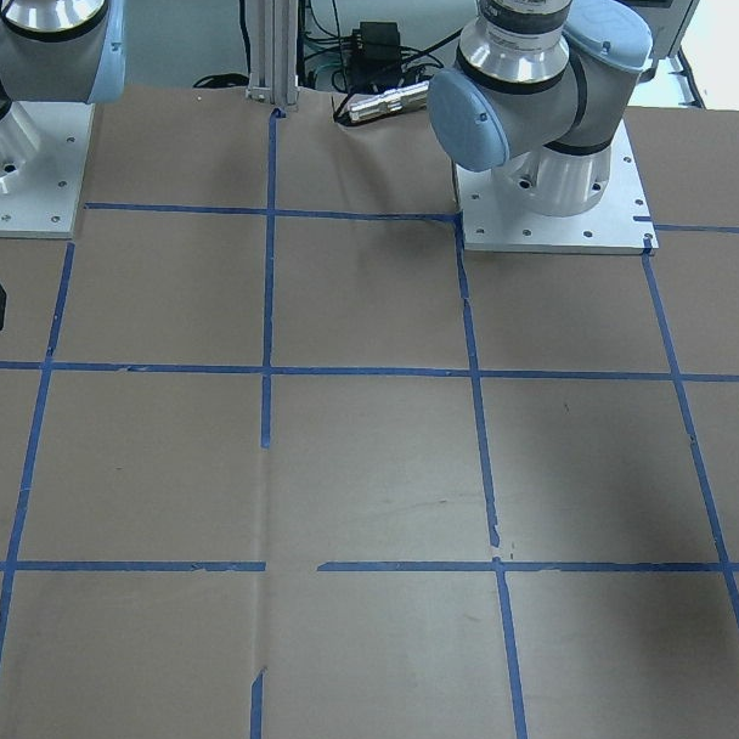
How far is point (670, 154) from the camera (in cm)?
117.6
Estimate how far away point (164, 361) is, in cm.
97.2
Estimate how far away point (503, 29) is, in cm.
83.4
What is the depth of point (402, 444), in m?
0.93
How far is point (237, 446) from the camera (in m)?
0.92
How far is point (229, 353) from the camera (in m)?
0.98
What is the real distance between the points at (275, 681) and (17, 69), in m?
0.70
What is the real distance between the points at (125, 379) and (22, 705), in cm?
36.3
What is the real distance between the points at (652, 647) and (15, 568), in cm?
63.2
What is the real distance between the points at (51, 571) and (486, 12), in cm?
70.1
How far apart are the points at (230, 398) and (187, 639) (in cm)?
27.7
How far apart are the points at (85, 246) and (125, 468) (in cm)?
31.9
